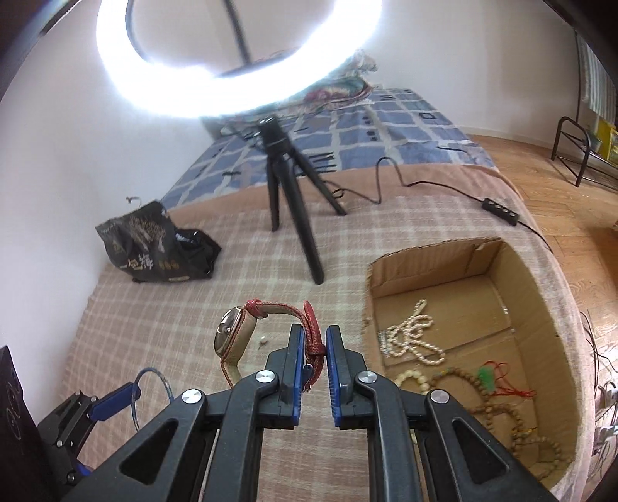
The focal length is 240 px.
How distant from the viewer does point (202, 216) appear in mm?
472

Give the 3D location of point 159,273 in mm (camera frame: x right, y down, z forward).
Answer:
(-264, 8, 354)

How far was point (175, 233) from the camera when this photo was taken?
0.28 metres

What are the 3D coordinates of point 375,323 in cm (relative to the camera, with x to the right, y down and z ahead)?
(6.7, 5.7, 23.5)

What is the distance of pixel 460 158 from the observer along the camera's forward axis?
43.2cm

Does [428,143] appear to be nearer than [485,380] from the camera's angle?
No

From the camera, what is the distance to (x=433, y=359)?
0.20 meters

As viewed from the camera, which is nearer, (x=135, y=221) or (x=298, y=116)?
(x=135, y=221)

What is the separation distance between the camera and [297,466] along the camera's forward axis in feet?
0.55

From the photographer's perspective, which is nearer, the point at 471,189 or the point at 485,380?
the point at 485,380

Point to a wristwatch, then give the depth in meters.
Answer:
(235, 336), 0.122 meters

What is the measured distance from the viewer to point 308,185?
44.1 centimetres

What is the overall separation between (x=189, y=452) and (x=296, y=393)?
4.1 centimetres

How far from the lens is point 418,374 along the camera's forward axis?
191 millimetres

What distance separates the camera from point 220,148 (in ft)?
2.78

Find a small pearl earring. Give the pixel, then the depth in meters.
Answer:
(263,341), 0.263 meters

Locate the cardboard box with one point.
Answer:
(525,315)

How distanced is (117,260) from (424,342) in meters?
0.52

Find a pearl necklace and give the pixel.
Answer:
(411, 336)

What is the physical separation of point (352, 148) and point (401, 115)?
0.35 meters

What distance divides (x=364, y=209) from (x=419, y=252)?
0.17 metres
